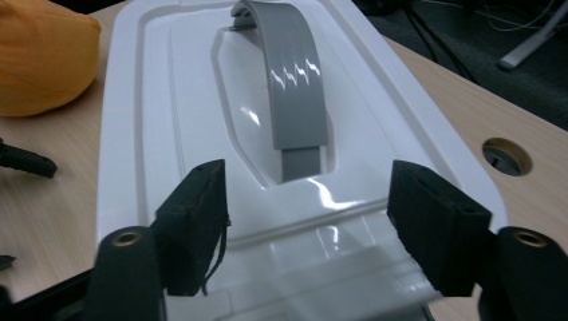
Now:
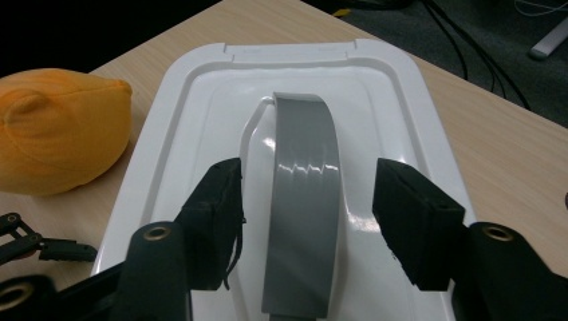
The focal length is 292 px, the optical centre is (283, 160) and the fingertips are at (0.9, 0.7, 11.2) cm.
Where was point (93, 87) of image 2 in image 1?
[61, 14]
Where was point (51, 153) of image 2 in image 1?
[14, 62]
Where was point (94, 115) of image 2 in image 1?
[60, 38]
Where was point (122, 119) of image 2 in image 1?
[89, 51]
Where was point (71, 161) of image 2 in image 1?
[34, 75]
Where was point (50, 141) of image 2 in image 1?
[13, 49]
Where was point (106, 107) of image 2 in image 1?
[73, 34]
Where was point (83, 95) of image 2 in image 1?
[50, 18]
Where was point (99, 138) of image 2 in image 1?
[64, 60]
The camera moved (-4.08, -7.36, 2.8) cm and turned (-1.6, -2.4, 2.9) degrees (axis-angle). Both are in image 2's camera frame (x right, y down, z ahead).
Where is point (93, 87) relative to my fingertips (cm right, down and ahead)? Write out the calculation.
Same point in image 1: (61, 14)
Lens distortion: small
With the camera's turn undone = (61, 14) rotated by (1.6, 2.4, -2.9) degrees = (70, 19)
Parallax in y = 19 - 87 = -68 px
Pixels from centre = 19 - 160 = -141 px
Depth = (focal length * move down - pixels from centre * move ahead) / parallax = (292 * (-7.36) - (-141) * 2.8) / (-68) = (-2149.12 - (-394.8)) / (-68) = -1754.32 / (-68) = 25.8 cm
Right of the camera: about -17.0 cm
Down from the camera: about -6.5 cm
Offset = (right, down, depth) - fingertips = (-17.0, -6.5, 25.8) - (0.9, 0.7, 11.2) = (-17.9, -7.2, 14.6) cm
Would closing now pinch that exact spot? no
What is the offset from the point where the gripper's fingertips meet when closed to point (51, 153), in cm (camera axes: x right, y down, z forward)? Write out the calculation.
Same point in image 1: (14, 62)
Lens distortion: small
With the camera's turn undone = (14, 62) rotated by (1.6, 2.4, -2.9) degrees = (29, 70)
Parallax in y = 70 - 153 = -83 px
Pixels from centre = 70 - 160 = -90 px
Depth = (focal length * move down - pixels from centre * move ahead) / parallax = (292 * (-7.36) - (-90) * 2.8) / (-83) = (-2149.12 - (-252)) / (-83) = -1897.12 / (-83) = 22.9 cm
Right of the camera: about -18.4 cm
Down from the camera: about -0.6 cm
Offset = (right, down, depth) - fingertips = (-18.4, -0.6, 22.9) - (0.9, 0.7, 11.2) = (-19.3, -1.3, 11.7) cm
Would closing now pinch that exact spot? no
